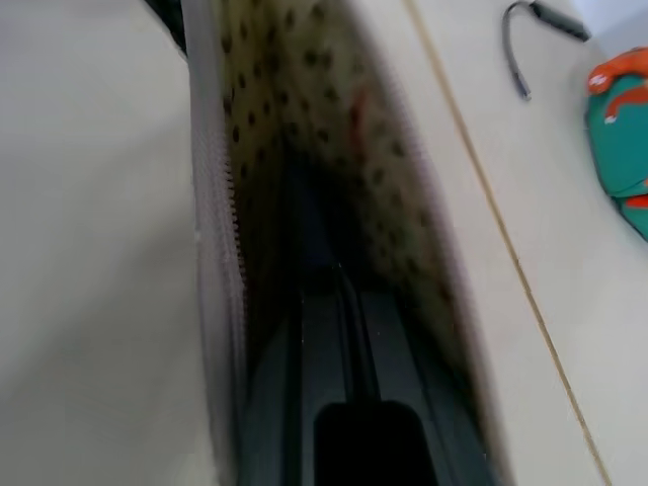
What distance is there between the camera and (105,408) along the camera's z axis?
13.7 centimetres

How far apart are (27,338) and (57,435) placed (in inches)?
1.34

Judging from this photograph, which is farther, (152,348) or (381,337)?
(152,348)

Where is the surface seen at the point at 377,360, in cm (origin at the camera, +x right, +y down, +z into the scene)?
(1.0, 2.0, 6.5)

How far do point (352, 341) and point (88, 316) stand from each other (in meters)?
0.12

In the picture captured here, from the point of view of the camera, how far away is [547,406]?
0.723 feet

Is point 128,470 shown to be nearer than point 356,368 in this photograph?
No

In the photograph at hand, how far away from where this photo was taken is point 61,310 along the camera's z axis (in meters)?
0.14

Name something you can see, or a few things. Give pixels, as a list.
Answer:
- open grey plaid pouch (219, 262)

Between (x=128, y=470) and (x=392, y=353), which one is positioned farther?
(x=128, y=470)

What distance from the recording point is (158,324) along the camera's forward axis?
155mm

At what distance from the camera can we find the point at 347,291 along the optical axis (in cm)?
7.6

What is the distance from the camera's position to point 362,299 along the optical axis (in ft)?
0.24

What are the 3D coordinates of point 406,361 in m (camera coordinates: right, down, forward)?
(0.014, 0.020, 0.065)

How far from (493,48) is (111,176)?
1.252 feet

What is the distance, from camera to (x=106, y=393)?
0.456ft

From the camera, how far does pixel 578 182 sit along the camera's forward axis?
1.169 ft

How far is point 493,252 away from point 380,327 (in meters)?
0.22
